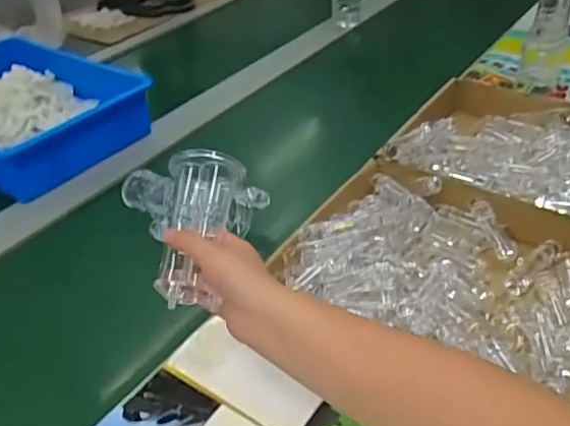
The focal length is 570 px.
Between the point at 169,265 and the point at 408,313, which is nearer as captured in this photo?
the point at 169,265

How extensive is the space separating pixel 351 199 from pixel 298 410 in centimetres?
27.3

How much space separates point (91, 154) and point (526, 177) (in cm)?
62.7

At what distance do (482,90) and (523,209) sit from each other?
11.63 inches

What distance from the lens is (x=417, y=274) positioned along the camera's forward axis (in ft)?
1.975

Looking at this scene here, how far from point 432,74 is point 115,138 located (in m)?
1.024

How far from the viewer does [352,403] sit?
1.325ft

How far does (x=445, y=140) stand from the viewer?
2.673 ft

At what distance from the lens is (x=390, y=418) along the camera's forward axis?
1.288 ft

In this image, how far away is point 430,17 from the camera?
1675 millimetres

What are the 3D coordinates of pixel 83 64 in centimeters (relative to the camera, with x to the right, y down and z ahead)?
(-37.1, -27.4, 105.8)

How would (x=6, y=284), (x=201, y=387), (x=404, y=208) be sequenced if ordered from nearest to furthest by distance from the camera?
(x=201, y=387) < (x=404, y=208) < (x=6, y=284)

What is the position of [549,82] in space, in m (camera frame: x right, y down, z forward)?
(0.469, -0.231, 1.005)

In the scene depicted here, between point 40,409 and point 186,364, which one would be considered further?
point 40,409

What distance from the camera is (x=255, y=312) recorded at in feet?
1.407

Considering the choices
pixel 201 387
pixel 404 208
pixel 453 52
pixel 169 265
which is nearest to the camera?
pixel 169 265

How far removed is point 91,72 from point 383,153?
0.605m

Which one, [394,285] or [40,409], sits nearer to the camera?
[394,285]

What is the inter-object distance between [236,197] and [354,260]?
0.637ft

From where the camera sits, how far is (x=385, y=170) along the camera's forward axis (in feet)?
2.433

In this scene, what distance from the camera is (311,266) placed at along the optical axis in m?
0.600

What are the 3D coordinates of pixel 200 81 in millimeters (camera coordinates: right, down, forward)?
(-243, -377, 1639)

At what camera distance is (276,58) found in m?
1.185
